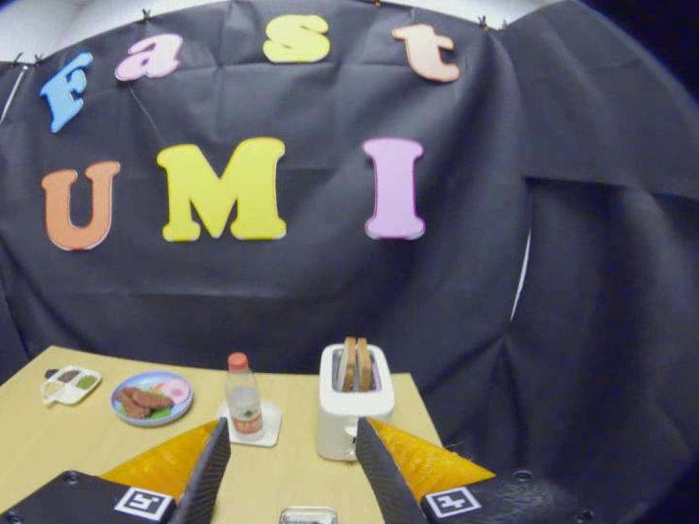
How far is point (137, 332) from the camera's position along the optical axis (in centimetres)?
76.1

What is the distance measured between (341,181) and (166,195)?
0.472 metres

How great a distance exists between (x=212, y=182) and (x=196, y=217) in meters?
0.117

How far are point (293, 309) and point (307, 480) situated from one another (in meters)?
0.520

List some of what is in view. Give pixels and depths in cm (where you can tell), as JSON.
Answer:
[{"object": "wooden table", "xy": [9, 447]}, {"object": "bottle", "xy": [243, 401], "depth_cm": 42.5}, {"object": "white toaster", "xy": [354, 406], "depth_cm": 40.3}, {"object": "small white divided dish", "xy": [70, 385], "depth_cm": 47.1}, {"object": "small square silver plate", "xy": [306, 516]}]

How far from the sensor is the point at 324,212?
78.8cm

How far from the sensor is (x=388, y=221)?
805 mm

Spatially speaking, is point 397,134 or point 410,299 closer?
point 397,134

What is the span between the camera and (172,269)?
75.4cm

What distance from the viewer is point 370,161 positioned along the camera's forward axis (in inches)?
30.57

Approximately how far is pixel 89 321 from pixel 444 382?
1198 millimetres

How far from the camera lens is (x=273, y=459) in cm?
43.2

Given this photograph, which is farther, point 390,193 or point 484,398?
point 484,398

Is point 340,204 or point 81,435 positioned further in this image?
point 340,204

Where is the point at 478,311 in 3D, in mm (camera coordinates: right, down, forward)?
(393, 160, 865)

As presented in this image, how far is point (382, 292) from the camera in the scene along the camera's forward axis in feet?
2.806

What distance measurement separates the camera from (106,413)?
1.460ft

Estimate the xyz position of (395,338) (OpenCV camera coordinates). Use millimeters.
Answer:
(141, 255, 881)
